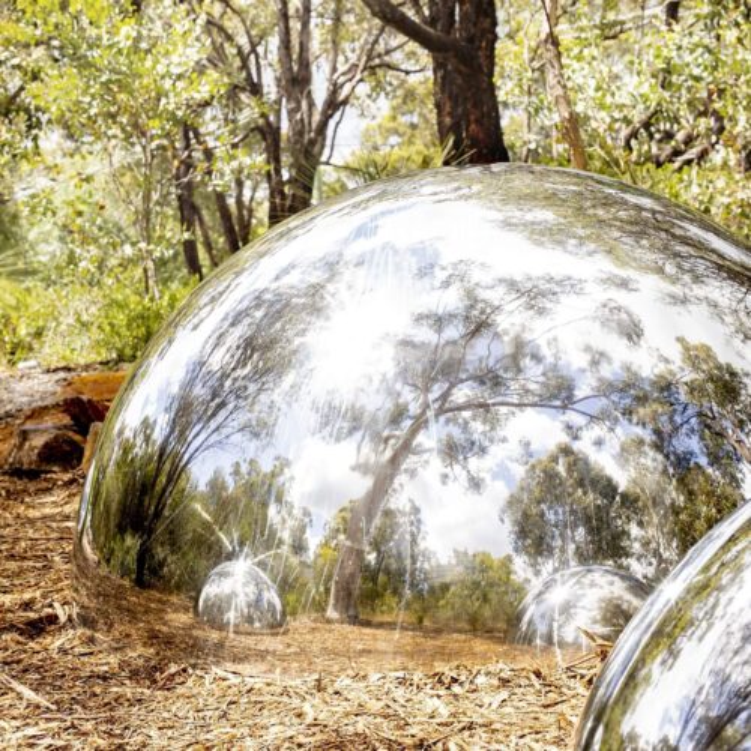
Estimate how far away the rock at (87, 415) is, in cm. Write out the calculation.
Edges: (62, 399), (88, 432)
Actual span ≈ 31.6 cm
Apparent span = √((88 − 62)² + (432 − 399)²) = 42 px
Focal length ≈ 1090 px
Distance = focal length × actual span ÷ apparent span = 1090 × 31.6 ÷ 42 = 820.1 cm
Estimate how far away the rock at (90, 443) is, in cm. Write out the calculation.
Edges: (98, 421), (82, 470)
Actual span ≈ 33.4 cm
Apparent span = √((98 − 82)² + (470 − 421)²) = 52 px
Distance = focal length × actual span ÷ apparent span = 1090 × 33.4 ÷ 52 = 700.1 cm
